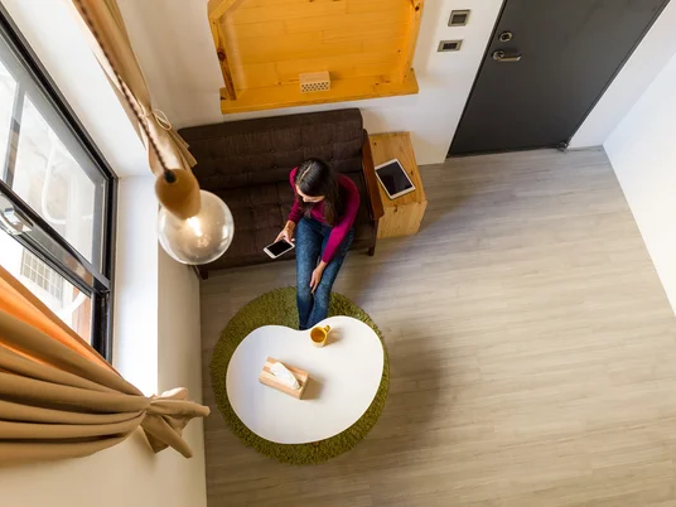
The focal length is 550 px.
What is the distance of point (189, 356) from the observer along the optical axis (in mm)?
3275

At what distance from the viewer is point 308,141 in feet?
11.3

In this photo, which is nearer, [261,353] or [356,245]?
[261,353]

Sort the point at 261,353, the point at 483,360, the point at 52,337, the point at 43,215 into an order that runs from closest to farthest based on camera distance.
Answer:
the point at 52,337 < the point at 43,215 < the point at 261,353 < the point at 483,360

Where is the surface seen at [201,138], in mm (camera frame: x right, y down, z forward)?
(-831, -701, 3305)

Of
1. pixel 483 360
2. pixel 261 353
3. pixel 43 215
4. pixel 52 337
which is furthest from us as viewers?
pixel 483 360

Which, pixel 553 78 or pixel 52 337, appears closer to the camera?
pixel 52 337

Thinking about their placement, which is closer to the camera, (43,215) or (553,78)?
(43,215)

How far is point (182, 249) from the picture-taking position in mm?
1380

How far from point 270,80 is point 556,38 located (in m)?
1.75

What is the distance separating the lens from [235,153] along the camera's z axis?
11.1 ft

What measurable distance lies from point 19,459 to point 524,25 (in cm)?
320

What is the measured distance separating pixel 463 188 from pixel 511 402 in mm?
1609

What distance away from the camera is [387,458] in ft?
10.8

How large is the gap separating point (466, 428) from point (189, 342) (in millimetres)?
1785

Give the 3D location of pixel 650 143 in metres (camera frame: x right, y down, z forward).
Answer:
(2.18, -0.77, 3.85)

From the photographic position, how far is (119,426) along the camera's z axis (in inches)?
68.1

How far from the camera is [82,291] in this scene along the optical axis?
257 cm

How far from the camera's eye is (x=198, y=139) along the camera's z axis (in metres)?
3.30

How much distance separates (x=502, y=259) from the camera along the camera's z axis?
12.9ft

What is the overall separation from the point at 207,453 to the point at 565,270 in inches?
106

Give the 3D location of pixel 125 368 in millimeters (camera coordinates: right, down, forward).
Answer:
(-1023, 555, 2615)

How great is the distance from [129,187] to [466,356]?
233 cm
